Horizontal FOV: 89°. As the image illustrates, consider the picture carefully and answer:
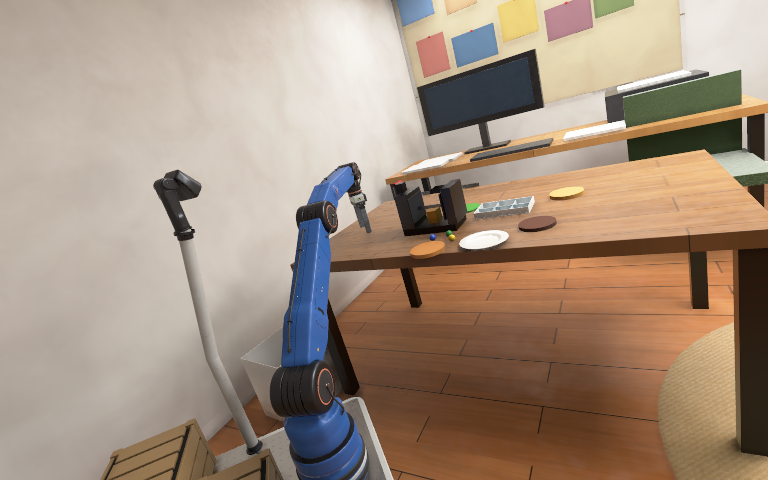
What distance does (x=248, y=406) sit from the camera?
2116mm

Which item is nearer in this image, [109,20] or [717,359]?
[717,359]

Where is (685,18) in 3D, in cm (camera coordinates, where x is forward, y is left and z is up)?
(306.9, -236.7, 173.9)

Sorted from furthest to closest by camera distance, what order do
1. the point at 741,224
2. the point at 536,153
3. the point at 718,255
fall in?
the point at 536,153, the point at 718,255, the point at 741,224

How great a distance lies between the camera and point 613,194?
146.1 centimetres

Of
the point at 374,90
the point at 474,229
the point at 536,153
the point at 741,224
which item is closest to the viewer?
the point at 741,224

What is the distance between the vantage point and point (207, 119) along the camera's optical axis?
2.092 metres

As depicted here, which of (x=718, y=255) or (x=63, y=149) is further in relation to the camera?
(x=718, y=255)

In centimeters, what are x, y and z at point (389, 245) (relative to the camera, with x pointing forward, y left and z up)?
(163.2, -2.3, -2.3)

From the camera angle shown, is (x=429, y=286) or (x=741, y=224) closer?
(x=741, y=224)

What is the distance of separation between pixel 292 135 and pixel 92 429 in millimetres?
1891

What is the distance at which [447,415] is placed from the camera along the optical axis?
166.1cm

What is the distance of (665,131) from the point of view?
231.1 centimetres

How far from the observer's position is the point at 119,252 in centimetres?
167.3

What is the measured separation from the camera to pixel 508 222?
1491mm

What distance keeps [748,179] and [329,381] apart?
222.0cm

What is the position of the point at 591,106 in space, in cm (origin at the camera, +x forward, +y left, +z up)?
(358.1, -190.1, 122.3)

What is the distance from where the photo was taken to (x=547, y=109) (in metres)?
3.756

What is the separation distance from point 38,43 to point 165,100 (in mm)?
488

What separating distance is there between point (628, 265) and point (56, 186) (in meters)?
2.924

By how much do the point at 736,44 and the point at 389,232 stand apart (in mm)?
3267

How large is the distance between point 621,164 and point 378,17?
290.5cm

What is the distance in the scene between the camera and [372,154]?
346.8 centimetres
